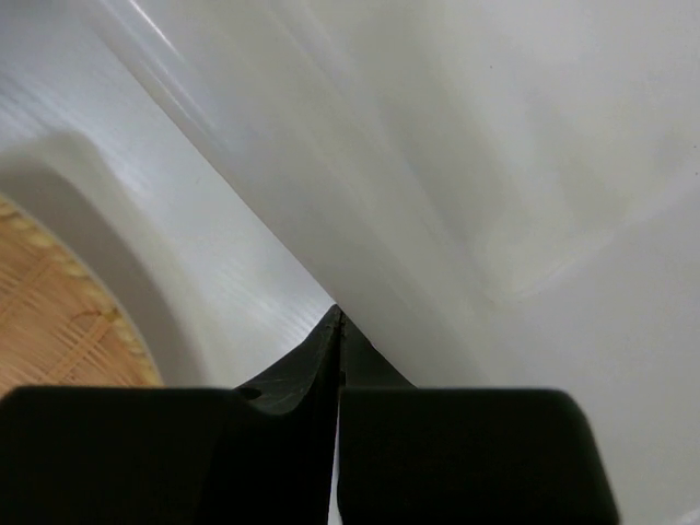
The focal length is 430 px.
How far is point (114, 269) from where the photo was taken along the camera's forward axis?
0.217 m

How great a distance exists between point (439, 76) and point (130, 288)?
18.6 centimetres

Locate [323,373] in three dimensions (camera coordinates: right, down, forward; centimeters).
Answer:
(-0.8, 2.4, 9.0)

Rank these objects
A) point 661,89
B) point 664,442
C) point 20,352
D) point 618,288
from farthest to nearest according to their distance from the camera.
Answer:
point 664,442
point 618,288
point 20,352
point 661,89

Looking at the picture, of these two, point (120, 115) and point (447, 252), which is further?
point (447, 252)

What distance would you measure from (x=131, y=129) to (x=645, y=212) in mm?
267

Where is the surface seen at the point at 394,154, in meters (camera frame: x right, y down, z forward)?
(0.017, -0.051, 0.208)

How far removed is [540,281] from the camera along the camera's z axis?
0.251 metres

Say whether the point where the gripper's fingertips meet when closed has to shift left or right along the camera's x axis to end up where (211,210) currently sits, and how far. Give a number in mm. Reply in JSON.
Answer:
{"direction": "left", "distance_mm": 67}

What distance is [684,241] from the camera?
0.805 ft

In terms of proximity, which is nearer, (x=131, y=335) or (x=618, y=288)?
(x=131, y=335)

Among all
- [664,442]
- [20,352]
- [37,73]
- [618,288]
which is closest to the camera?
[37,73]

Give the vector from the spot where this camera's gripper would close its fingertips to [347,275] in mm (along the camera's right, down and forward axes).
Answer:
(-1, -10, 87)

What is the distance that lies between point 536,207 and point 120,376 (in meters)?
0.239

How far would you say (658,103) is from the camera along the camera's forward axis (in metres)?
0.204

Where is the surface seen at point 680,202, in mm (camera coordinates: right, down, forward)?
(178, -31, 235)

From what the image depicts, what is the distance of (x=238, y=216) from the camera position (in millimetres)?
214

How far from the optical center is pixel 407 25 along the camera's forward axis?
179 mm

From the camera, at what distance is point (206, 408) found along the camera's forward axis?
0.109 feet

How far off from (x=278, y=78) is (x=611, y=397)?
0.281 metres

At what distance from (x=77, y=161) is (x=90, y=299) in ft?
0.207

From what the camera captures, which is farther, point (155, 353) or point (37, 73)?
point (155, 353)

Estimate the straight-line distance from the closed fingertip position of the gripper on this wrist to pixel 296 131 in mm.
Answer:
96

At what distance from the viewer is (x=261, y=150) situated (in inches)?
7.98

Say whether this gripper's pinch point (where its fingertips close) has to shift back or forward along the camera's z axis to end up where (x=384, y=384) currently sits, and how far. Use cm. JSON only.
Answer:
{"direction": "back", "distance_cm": 6.8}

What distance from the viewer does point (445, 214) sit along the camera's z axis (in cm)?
22.5

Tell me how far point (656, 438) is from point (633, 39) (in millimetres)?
251
